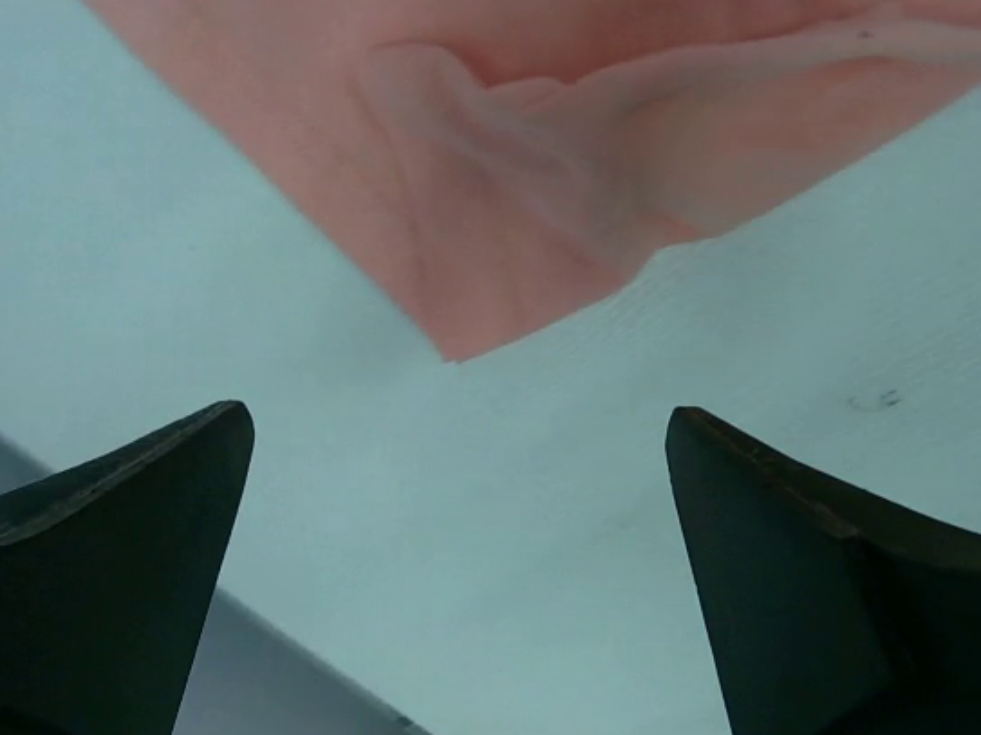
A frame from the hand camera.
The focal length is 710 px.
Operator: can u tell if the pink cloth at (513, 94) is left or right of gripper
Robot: right
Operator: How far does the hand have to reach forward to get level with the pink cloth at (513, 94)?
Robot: The pink cloth at (513, 94) is 4.2 inches ahead.
